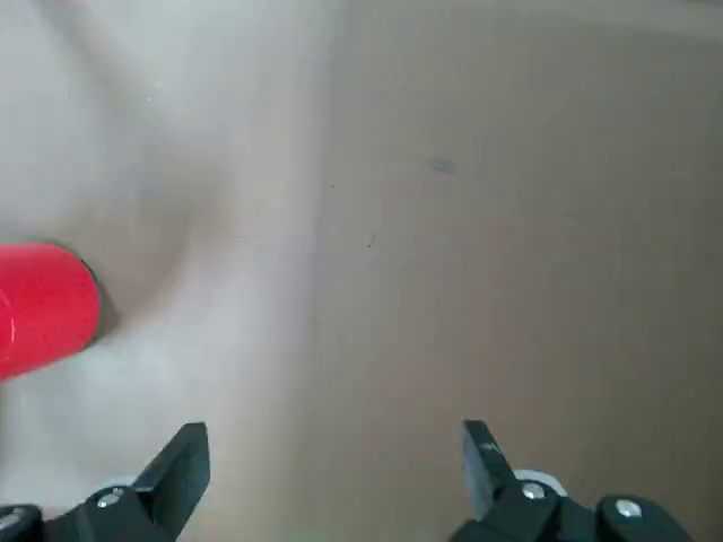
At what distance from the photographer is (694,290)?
0.634 metres

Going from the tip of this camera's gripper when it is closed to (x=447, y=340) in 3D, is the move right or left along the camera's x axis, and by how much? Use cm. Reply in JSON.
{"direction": "right", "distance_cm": 13.6}

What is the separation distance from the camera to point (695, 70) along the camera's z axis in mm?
604

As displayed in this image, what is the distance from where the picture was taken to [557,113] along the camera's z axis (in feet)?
2.025

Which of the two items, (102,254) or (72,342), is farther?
(102,254)

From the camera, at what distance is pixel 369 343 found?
2.170ft

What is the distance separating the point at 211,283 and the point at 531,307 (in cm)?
48.0

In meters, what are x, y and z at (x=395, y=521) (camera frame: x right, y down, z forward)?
(0.052, 0.394, 0.689)

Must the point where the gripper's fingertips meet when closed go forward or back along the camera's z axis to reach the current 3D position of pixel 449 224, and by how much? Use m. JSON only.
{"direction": "forward", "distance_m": 0.483}

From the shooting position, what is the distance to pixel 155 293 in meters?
0.667

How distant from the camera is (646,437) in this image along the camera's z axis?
65.9cm

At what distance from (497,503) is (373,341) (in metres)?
0.560

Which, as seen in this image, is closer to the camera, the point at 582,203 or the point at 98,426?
the point at 582,203

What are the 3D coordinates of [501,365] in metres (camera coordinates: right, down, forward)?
(0.208, 0.139, 0.657)

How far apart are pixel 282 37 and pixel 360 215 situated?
276 millimetres

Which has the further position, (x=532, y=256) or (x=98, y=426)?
(x=98, y=426)

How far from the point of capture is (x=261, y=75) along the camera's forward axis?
62.9 centimetres

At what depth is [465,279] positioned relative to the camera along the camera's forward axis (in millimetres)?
646

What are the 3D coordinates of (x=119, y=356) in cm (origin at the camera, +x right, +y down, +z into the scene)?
(-38.2, 13.1, 68.0)

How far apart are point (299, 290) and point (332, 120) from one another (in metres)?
0.254

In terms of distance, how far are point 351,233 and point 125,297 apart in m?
0.363

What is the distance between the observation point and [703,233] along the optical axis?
2.051ft

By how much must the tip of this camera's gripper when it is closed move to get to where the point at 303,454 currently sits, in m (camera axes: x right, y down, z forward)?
(-0.085, 0.230, 0.528)

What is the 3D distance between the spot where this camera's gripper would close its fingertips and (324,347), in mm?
515

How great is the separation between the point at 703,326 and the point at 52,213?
990 mm
